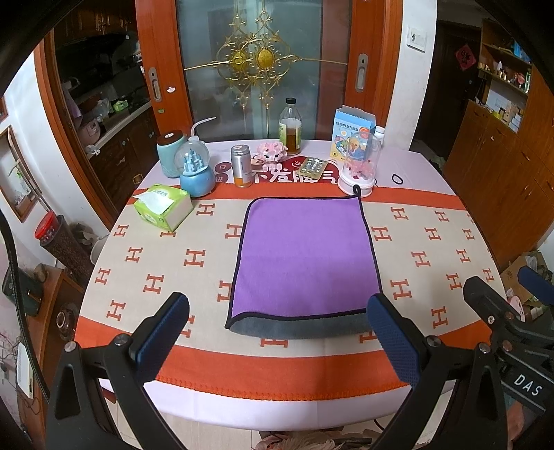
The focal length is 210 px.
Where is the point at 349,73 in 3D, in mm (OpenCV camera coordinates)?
(271, -590, 580)

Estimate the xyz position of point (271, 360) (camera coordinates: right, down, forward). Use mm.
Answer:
(-7, 207, 308)

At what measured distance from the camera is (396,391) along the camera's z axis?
0.25 meters

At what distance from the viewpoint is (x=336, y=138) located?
63.1 cm

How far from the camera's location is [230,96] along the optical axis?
684 millimetres

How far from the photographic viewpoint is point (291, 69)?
23.59 inches

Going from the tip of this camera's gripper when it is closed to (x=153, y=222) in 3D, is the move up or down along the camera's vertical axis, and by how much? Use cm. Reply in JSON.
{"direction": "up", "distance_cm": 6.6}

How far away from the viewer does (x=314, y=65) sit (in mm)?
586

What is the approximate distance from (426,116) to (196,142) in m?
3.44

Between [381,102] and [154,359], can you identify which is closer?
[154,359]

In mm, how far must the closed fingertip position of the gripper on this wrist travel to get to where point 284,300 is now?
259

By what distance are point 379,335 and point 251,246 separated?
1.227ft

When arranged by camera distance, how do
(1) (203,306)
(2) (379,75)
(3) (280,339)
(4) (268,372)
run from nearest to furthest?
(4) (268,372), (3) (280,339), (1) (203,306), (2) (379,75)

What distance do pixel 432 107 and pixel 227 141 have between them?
3151 millimetres

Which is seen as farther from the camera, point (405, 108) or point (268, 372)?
point (405, 108)

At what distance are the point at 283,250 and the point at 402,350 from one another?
0.38 metres

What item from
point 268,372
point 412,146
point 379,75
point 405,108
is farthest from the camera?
point 412,146

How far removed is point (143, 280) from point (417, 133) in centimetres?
376.6

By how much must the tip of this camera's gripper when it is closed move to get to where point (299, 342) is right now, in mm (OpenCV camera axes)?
(40, 147, 197)

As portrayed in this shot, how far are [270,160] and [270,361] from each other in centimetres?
52.6

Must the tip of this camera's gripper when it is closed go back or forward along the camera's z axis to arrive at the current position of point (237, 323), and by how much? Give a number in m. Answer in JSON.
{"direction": "forward", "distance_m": 0.193}

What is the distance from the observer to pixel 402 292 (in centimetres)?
37.4

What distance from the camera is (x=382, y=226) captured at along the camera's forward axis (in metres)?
0.49

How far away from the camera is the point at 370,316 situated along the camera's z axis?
10.6cm

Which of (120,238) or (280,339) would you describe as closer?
(280,339)

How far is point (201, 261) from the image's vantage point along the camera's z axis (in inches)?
16.96

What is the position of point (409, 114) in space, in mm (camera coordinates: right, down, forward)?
(558, -501, 654)
